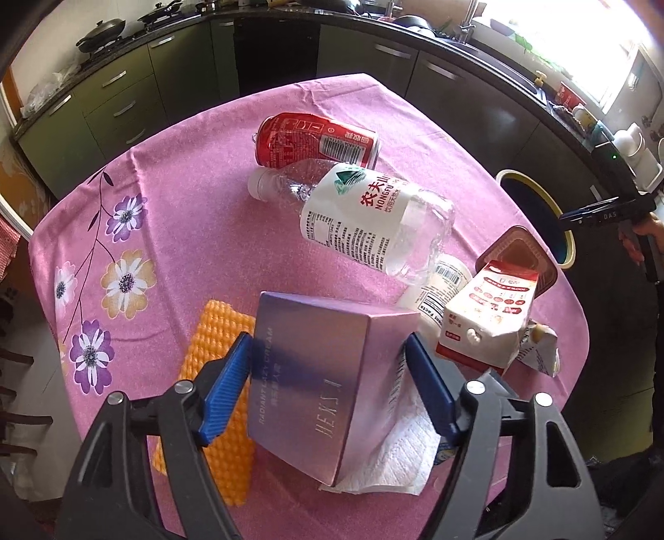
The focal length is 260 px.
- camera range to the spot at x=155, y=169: 24.4cm.
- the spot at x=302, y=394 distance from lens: 9.3cm.
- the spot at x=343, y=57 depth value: 69.6cm.
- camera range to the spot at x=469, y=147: 67.5cm.
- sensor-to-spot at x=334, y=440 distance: 8.3cm.
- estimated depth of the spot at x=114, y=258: 19.4cm.
